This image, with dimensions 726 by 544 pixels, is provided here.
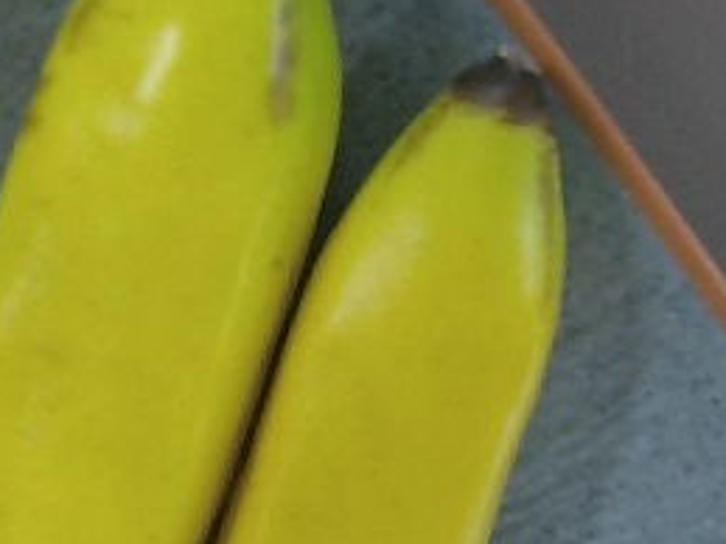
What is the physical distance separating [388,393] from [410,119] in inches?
1.55

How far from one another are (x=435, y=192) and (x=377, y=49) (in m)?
0.026

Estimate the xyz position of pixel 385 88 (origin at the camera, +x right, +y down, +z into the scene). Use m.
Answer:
(0.003, -0.025, 0.180)

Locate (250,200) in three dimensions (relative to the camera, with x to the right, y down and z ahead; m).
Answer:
(-0.013, -0.008, 0.160)

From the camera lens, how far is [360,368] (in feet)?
0.545

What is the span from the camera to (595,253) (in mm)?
187

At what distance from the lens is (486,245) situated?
164 millimetres

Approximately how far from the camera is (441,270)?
6.47 inches

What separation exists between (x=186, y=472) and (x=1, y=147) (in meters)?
0.050

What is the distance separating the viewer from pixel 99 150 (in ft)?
0.520

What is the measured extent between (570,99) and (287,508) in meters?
0.067

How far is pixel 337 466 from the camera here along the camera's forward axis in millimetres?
168

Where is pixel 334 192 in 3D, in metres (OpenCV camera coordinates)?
(-0.004, -0.011, 0.181)

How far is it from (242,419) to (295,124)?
0.126 feet

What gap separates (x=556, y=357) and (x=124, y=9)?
7.9 centimetres

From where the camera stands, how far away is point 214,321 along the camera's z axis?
162mm

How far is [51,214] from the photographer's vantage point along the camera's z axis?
0.160m

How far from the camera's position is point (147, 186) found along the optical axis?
0.522ft
